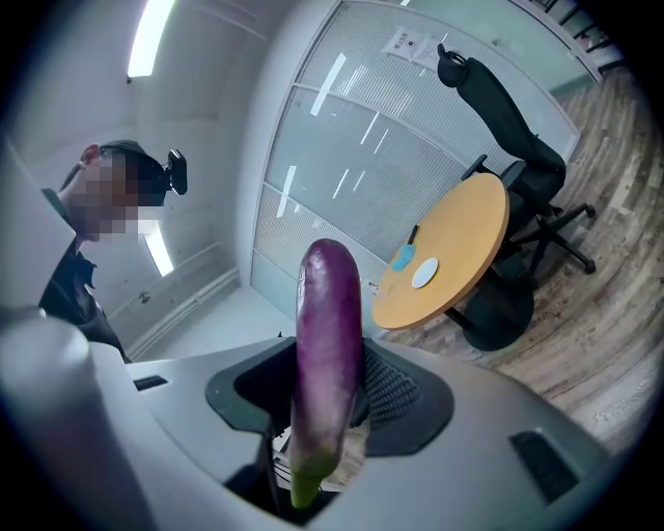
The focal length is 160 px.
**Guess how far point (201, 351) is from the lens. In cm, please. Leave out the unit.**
191.3

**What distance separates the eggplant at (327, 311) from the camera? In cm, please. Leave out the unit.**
8.7

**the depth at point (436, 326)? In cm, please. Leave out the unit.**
126.2

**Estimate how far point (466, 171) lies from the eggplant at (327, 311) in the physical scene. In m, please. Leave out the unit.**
1.368

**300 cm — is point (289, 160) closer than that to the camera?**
Yes

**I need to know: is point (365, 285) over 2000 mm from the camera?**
No

